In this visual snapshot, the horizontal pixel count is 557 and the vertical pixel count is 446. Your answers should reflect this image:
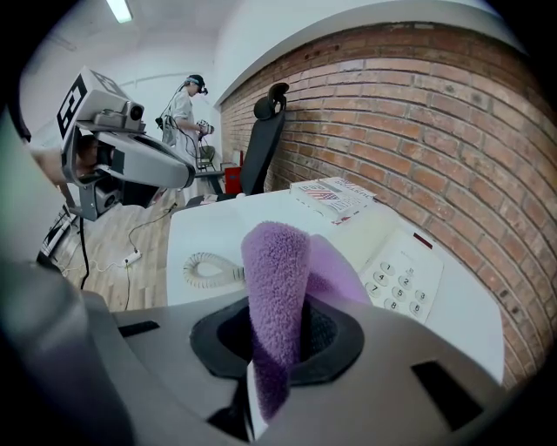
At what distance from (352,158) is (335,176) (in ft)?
0.363

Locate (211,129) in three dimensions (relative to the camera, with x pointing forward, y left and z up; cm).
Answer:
(116.4, 73.9, 100.4)

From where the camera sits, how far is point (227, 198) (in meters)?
0.954

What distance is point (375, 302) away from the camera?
109mm

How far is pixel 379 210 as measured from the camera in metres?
0.377

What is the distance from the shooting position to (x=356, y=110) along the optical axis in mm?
367

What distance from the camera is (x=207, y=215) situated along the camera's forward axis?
10.56 inches

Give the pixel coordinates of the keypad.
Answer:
(398, 280)

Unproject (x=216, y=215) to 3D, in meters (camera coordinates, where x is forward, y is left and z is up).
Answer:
(0.271, 0.139, 0.013)

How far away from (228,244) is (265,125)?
63.8cm

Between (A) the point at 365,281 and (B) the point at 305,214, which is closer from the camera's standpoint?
(A) the point at 365,281

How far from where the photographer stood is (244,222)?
262mm

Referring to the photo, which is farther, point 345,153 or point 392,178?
point 345,153

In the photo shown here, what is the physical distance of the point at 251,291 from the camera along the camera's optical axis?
6.7 cm

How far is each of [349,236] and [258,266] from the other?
246 millimetres

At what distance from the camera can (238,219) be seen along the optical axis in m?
0.269

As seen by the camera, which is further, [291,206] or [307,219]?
[291,206]

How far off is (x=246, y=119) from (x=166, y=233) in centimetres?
151.5
